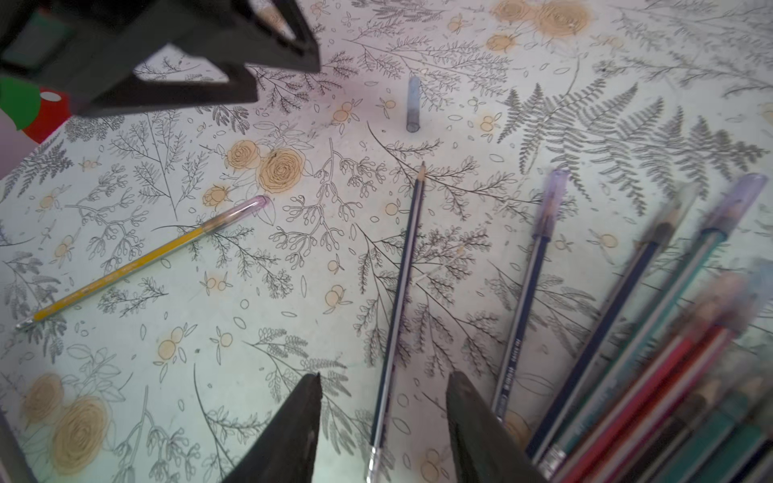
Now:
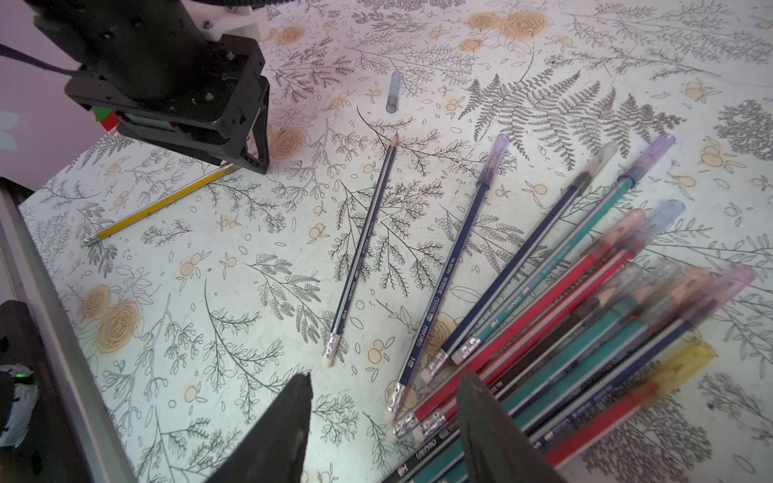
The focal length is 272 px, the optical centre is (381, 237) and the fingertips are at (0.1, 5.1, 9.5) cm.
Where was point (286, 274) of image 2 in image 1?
[301, 357]
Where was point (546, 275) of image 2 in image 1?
[633, 360]
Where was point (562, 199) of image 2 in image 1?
[642, 258]
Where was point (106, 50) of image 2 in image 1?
out of view
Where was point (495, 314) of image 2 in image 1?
[579, 415]
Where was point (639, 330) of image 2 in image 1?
[757, 440]
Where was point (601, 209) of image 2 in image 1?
[691, 272]
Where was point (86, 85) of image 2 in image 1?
out of view
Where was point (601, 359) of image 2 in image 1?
[720, 481]
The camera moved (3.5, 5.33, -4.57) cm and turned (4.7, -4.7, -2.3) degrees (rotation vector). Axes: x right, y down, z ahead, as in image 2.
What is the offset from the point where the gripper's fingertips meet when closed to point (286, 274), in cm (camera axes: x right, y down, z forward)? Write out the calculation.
In image 1: (301, 357)
Lens distortion: small
Without the rotation = (301, 357) rotated by (-4.7, 4.7, 2.3) degrees = (317, 379)
Shift in y = 379 - 274 = 105 px
Pixels from centre = 379 - 237 = 142 px
Depth = (focal length * move down - pixels from centre * move ahead) / shift = (272 * 5.33 - 142 * (-4.57)) / 105 = (1449.76 - (-648.94)) / 105 = 2098.7 / 105 = 20.0 cm
Right of the camera = (x - centre x) * depth / focal length = (286 - 381) * 20.0 / 272 = -7.0 cm
Down from the camera = (y - centre y) * depth / focal length = (274 - 237) * 20.0 / 272 = 2.7 cm
Offset = (right, down, depth) - fingertips = (-7.0, 2.7, 20.0) - (0.1, 5.1, 9.5) = (-7.1, -2.4, 10.5) cm
If I closed now, would that point be between the fingertips? no
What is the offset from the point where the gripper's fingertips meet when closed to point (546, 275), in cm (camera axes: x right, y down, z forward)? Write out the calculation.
In image 1: (633, 360)
Lens distortion: small
Without the rotation = (633, 360) rotated by (-4.7, 4.7, 2.3) degrees = (685, 413)
Shift in x = 685 - 546 = 139 px
Pixels from centre = 685 - 381 = 304 px
Depth = (focal length * move right - pixels from centre * move ahead) / shift = (272 * 3.5 - 304 * (-4.57)) / 139 = (952 - (-1389.28)) / 139 = 2341.28 / 139 = 16.8 cm
Right of the camera = (x - centre x) * depth / focal length = (546 - 381) * 16.8 / 272 = 10.2 cm
Down from the camera = (y - centre y) * depth / focal length = (275 - 237) * 16.8 / 272 = 2.3 cm
Offset = (right, down, depth) - fingertips = (10.2, 2.3, 16.8) - (0.1, 5.1, 9.5) = (10.1, -2.8, 7.3) cm
If I closed now, would that point be between the fingertips? no
